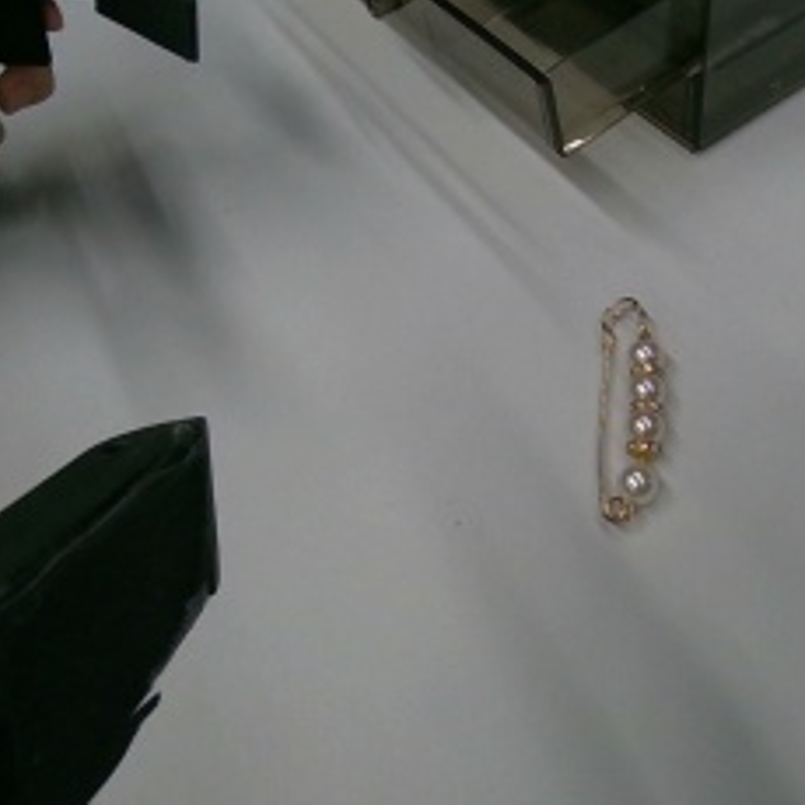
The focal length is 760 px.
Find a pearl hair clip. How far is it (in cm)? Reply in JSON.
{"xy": [628, 491], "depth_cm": 21.8}
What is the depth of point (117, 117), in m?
0.36
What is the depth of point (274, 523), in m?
0.23
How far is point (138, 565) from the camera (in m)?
0.06
